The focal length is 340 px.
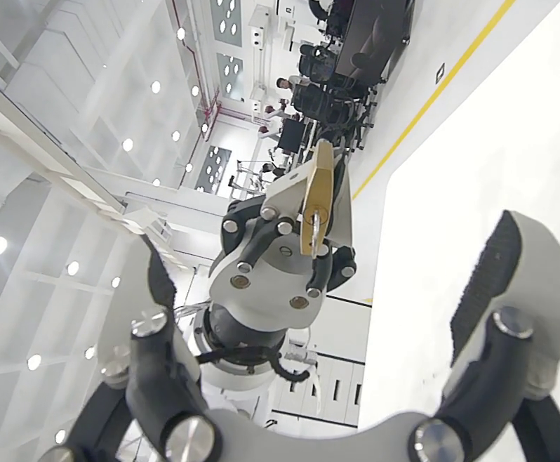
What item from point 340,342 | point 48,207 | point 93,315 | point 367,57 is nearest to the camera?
point 340,342

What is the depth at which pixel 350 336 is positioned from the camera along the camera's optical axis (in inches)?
91.46

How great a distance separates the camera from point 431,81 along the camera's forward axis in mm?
2412

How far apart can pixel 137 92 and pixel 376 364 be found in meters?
5.898

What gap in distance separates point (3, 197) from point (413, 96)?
13.372ft

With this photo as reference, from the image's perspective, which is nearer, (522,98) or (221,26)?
(522,98)

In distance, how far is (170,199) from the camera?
5.460 metres

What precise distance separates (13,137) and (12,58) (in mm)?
881

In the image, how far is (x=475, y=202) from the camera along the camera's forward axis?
1.169ft

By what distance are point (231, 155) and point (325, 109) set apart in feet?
8.697

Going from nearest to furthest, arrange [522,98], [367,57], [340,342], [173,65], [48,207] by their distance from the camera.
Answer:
[522,98] → [340,342] → [367,57] → [48,207] → [173,65]

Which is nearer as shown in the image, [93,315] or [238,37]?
[93,315]

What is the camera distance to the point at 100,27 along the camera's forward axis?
414.9cm

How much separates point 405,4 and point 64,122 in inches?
163.44

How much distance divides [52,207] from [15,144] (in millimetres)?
1004

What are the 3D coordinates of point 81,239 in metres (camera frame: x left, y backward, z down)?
(2.794, -4.841, 0.099)

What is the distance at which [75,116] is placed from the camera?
4.148 metres

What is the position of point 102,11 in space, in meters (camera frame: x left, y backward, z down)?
(2.260, -4.124, -2.798)

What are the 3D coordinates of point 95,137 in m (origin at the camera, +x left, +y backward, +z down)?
(2.540, -4.641, -1.296)

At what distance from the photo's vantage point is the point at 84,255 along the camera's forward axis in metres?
4.963

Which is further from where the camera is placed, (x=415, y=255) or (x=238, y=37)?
(x=238, y=37)

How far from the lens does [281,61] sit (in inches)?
243.00

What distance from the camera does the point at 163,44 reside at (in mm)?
5817
